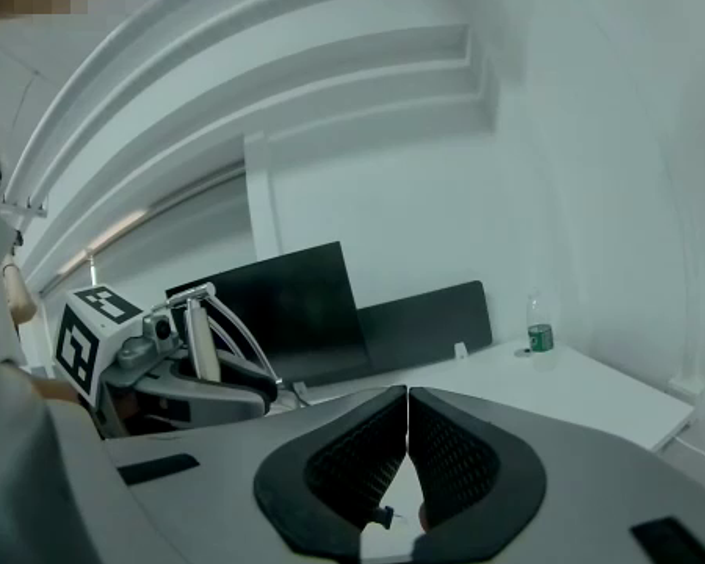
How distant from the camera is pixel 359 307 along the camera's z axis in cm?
80.7

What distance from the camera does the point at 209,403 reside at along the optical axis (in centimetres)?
16.7

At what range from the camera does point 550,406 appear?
1.128ft

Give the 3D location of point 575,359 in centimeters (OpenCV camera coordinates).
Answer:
(57.3, 22.3, 44.0)

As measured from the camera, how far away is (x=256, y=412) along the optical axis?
17.8 centimetres

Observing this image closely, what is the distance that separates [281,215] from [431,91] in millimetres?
752

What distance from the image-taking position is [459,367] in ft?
2.164

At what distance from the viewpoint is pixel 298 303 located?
638 mm

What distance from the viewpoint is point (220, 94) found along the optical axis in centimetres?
81.8

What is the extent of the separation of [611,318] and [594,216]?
0.975 feet

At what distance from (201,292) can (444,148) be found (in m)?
0.847

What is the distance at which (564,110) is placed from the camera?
39.7 cm

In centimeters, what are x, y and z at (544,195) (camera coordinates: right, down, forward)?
(61.8, -28.6, 58.1)

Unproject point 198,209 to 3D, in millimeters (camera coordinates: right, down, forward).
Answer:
(-784, -344, 1107)

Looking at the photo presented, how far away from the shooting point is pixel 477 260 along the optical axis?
0.730 meters

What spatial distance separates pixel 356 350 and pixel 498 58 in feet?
3.670

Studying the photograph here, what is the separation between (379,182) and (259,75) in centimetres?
69.1

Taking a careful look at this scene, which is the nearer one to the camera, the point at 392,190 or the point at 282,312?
the point at 282,312

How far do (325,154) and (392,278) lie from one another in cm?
51.1

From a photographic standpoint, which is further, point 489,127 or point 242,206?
point 242,206

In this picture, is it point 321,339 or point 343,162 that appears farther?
point 343,162
